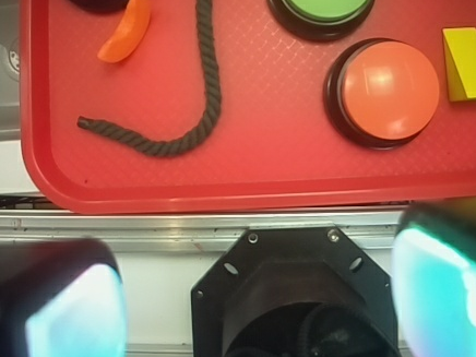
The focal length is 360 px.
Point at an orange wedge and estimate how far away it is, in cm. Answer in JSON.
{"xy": [126, 35], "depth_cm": 26.1}
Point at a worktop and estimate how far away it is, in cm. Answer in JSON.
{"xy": [165, 300], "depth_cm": 27.2}
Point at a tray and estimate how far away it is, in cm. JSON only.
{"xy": [259, 181], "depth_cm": 28.3}
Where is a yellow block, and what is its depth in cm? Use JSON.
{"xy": [472, 64], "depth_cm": 28.0}
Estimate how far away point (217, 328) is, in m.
0.256
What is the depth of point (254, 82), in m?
0.285
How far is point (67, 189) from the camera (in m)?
0.266
